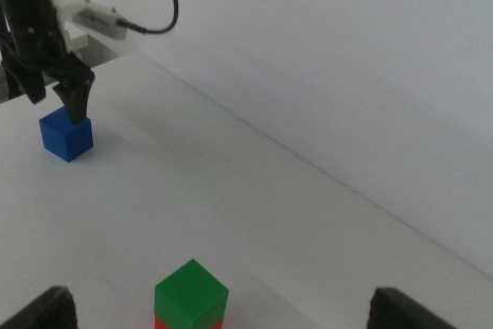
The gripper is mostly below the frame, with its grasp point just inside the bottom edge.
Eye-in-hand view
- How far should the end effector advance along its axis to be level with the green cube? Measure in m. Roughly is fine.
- About 0.27 metres, forward only.
